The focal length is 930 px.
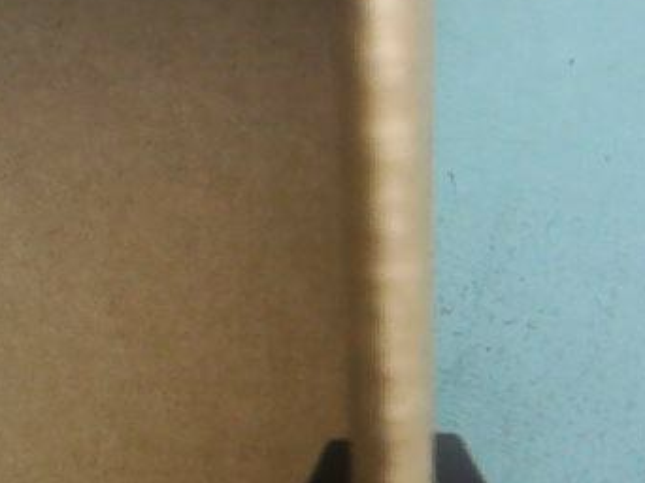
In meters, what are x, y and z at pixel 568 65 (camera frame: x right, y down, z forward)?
(0.126, -0.090, 0.473)

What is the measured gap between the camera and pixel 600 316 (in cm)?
42.3

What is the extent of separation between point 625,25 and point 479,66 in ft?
0.260

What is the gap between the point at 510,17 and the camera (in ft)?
1.597

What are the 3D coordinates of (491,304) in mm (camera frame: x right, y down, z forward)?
(79, 29, 430)

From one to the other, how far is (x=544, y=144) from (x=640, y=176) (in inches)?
1.93

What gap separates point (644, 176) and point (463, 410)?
14.6 centimetres

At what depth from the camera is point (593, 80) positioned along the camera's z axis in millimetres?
469

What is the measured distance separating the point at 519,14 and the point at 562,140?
77 millimetres

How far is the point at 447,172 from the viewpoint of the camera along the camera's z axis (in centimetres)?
45.7

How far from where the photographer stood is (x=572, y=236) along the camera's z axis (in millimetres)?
438

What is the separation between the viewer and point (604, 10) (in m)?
0.484

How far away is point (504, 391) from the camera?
0.414 metres

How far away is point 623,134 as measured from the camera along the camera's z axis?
1.496 feet

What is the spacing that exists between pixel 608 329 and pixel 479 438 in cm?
7.8

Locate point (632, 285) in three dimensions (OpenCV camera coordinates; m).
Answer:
(0.144, 0.021, 0.426)

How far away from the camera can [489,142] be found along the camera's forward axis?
1.513 ft
